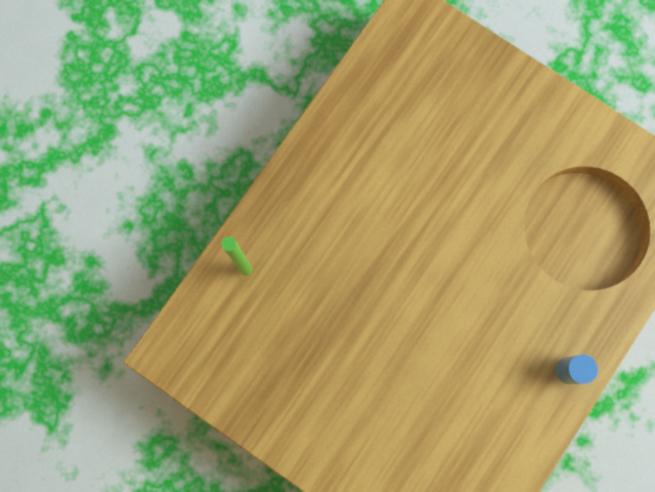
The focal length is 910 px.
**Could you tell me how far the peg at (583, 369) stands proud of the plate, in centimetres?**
~2.1cm.

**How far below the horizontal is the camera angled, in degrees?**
~81 deg.

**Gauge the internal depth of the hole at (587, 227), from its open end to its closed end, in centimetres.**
~1.2cm.

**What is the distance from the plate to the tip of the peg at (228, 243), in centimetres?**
~6.4cm.

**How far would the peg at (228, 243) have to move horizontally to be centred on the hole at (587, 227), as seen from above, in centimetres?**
~14.2cm.

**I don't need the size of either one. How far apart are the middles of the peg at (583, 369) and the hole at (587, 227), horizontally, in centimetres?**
~5.9cm.

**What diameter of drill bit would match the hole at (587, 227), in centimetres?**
~5.2cm.

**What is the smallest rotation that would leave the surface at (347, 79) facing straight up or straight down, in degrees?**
~0 deg.

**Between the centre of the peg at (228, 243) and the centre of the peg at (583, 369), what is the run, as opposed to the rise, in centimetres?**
~13.7cm.

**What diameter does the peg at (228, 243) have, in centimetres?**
~0.5cm.

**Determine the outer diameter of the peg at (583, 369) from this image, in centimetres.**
~1.1cm.

